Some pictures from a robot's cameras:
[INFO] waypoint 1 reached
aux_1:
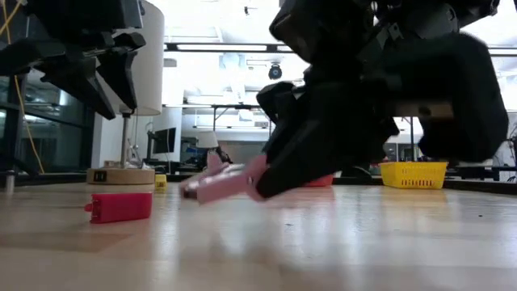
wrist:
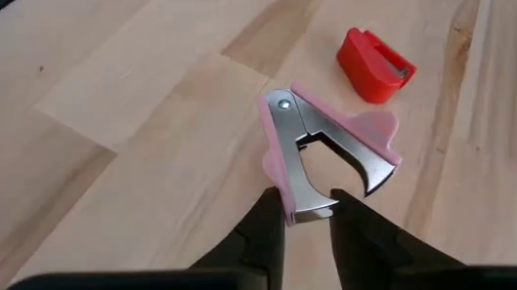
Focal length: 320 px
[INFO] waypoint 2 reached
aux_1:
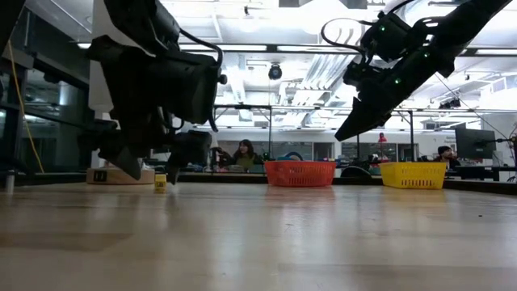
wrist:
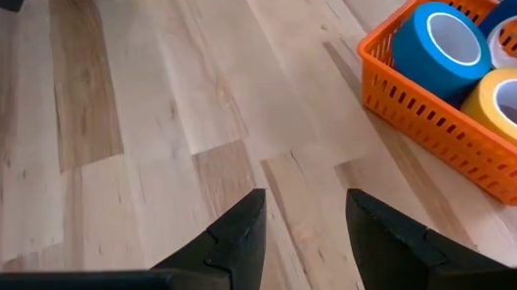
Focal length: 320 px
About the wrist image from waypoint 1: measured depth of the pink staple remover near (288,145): 10.7 cm.
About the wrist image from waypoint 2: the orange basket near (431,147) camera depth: 21.5 cm.
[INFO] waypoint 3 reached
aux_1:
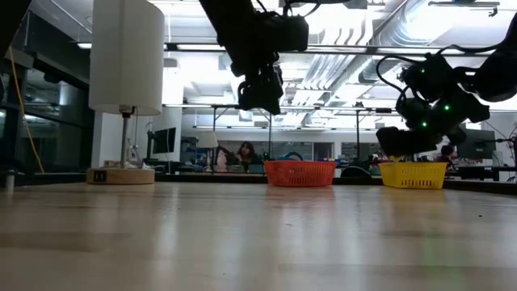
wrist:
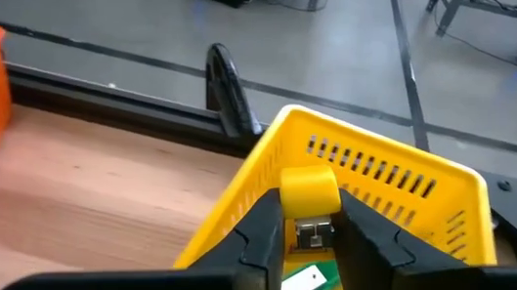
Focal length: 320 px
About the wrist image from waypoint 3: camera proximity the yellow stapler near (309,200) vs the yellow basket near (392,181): The yellow stapler.
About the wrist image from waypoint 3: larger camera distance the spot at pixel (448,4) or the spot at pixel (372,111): The spot at pixel (448,4).
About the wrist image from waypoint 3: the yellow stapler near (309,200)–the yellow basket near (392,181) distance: 10.5 cm.
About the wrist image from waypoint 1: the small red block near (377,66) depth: 15.0 cm.
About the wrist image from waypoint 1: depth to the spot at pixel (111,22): 16.6 cm.
